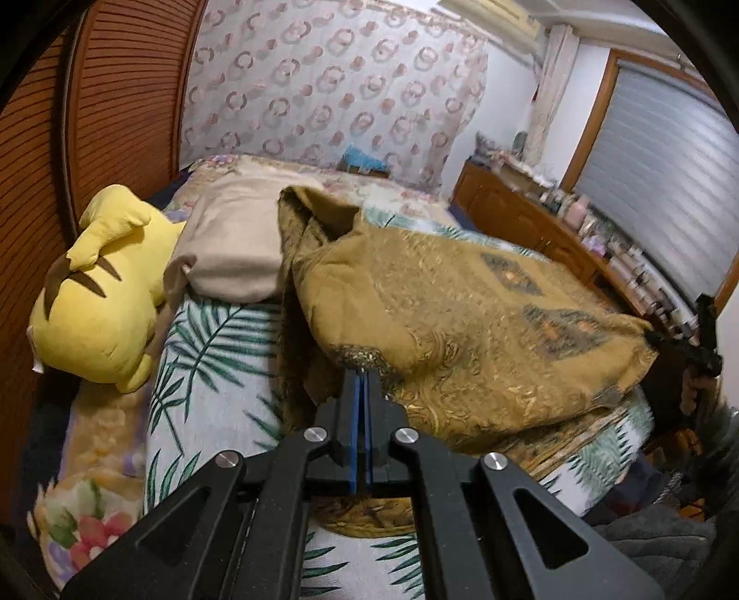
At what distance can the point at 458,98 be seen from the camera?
1696 millimetres

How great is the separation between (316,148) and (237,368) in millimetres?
2101

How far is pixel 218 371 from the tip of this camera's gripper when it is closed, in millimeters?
106

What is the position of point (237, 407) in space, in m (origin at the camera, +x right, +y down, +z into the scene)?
(-0.079, 0.061, 0.160)

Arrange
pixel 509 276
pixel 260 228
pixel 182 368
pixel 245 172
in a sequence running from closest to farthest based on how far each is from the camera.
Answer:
pixel 182 368 < pixel 260 228 < pixel 245 172 < pixel 509 276

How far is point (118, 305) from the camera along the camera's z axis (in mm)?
308

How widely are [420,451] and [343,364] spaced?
5.6cm

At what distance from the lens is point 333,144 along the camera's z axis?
186.7 centimetres

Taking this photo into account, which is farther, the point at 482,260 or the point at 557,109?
the point at 557,109

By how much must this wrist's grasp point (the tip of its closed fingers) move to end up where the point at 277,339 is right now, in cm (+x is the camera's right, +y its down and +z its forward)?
(-6.3, -1.3, 7.7)

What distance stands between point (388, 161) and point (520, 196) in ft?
3.400

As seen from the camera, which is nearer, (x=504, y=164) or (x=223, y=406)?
(x=223, y=406)

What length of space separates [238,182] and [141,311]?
0.268 metres

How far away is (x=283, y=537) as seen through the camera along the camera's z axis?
42 mm

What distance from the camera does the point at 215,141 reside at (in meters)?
1.613

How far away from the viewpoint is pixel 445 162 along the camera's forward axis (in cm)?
212.2

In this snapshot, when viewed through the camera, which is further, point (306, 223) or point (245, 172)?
point (245, 172)

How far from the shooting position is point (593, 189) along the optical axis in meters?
1.427

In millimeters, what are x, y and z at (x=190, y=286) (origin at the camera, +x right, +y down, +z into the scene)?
(-149, -21, 215)

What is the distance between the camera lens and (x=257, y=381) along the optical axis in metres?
0.178

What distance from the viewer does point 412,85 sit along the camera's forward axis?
1.612m

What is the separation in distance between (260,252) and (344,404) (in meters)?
0.177

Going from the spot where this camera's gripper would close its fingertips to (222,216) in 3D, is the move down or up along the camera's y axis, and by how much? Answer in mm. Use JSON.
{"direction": "up", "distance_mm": 133}

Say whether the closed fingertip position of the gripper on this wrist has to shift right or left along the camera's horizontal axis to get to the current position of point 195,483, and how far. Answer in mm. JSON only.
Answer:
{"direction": "left", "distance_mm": 42}

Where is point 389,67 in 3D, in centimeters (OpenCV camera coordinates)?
(19.0, -175.1, 149.8)

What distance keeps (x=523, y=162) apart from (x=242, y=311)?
247.9 centimetres

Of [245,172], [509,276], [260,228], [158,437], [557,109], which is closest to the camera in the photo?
[158,437]
